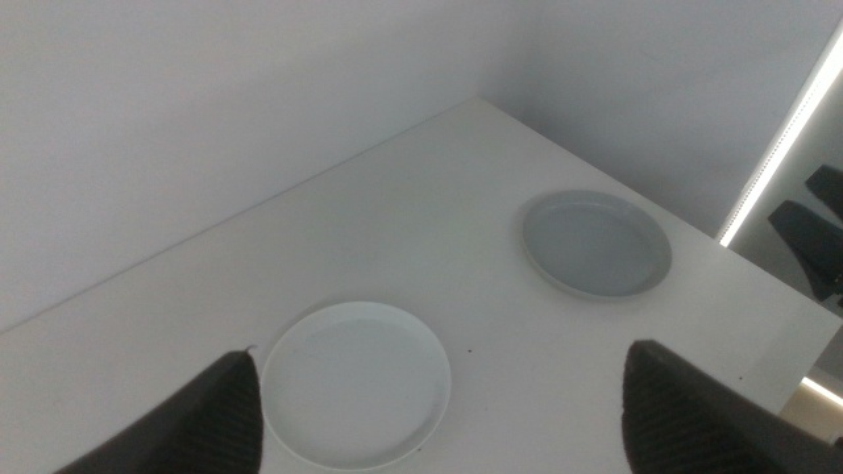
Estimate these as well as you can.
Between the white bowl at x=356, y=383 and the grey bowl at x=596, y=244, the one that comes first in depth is the white bowl.
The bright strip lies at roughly 31.9in from the camera.
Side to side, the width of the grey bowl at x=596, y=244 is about 7.2in.
